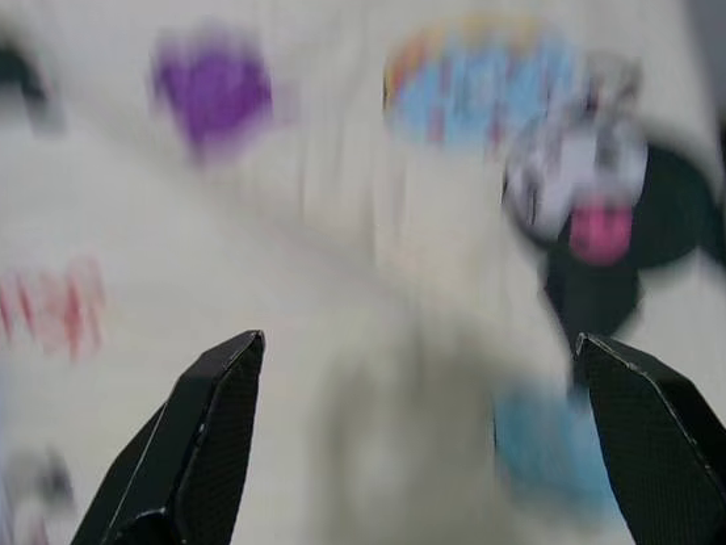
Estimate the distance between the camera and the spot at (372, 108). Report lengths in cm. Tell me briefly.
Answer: Depth: 41.3 centimeters.
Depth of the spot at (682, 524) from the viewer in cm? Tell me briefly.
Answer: About 7.4 centimeters from the camera.
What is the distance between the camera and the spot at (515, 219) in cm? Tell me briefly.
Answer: Approximately 36.4 centimeters.
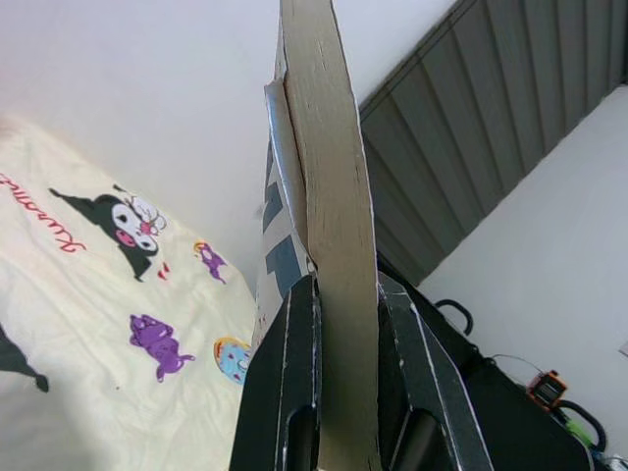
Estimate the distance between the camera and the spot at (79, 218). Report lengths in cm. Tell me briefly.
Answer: Depth: 69.6 centimeters.
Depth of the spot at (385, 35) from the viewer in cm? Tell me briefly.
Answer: About 94.4 centimeters from the camera.
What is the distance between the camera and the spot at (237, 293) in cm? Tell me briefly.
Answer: Approximately 101.1 centimeters.
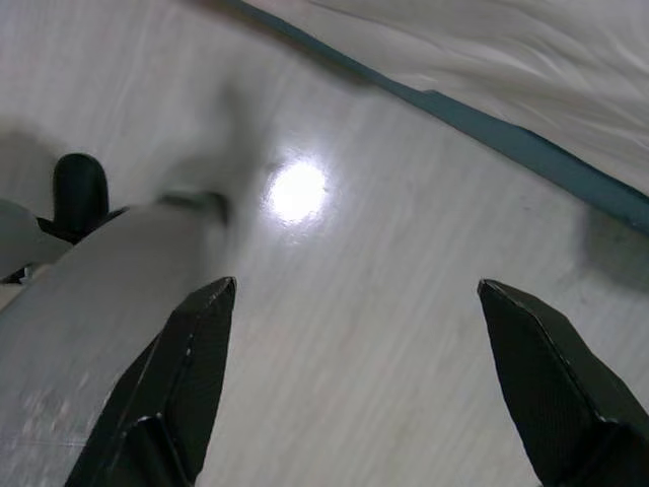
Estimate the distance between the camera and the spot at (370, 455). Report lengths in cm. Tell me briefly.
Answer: Depth: 72.5 centimeters.
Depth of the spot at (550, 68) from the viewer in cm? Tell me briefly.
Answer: About 25.1 centimeters from the camera.
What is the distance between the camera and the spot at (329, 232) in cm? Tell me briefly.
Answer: Approximately 63.6 centimeters.
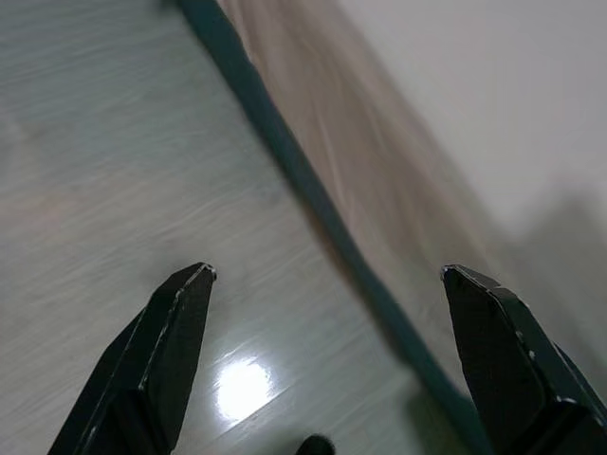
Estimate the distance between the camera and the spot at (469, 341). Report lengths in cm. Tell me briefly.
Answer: Depth: 9.3 centimeters.
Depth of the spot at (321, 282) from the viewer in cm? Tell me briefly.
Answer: About 78.0 centimeters from the camera.
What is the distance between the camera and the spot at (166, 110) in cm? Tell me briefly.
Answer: Approximately 88.8 centimeters.
